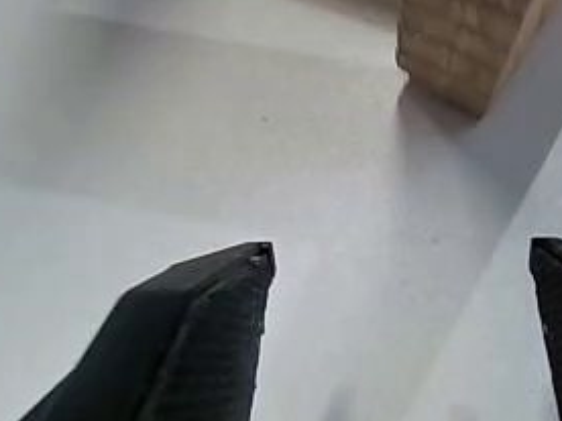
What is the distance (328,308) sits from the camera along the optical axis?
0.121 metres

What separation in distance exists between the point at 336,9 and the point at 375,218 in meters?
0.058

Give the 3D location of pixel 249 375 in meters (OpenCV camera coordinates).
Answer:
(-0.004, 0.024, 0.090)

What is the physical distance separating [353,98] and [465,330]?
0.059 meters

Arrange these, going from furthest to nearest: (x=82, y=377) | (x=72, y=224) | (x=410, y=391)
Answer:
1. (x=72, y=224)
2. (x=410, y=391)
3. (x=82, y=377)

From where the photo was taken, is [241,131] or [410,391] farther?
[241,131]

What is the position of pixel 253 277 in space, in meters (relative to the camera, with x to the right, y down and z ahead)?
(-0.004, 0.010, 0.090)

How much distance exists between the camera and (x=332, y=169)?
0.135m

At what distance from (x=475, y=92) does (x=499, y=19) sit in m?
0.020

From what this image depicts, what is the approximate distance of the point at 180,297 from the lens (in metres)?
0.075

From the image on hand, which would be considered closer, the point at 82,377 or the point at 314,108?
the point at 82,377

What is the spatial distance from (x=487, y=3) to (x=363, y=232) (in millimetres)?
51

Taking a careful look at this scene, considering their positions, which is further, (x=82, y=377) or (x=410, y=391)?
(x=410, y=391)

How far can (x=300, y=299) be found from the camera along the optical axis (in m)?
0.123

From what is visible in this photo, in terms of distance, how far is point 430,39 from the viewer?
12.6cm

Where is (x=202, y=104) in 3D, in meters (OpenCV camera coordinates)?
(-0.018, -0.025, 0.149)

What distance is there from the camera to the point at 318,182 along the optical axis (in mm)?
134

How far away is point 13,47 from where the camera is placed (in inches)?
6.44

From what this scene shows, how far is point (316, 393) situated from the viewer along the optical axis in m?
0.115

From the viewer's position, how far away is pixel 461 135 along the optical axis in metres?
0.132

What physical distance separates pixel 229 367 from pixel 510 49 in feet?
0.260

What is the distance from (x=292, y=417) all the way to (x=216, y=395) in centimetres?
4.1

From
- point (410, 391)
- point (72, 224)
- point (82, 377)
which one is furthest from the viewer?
point (72, 224)
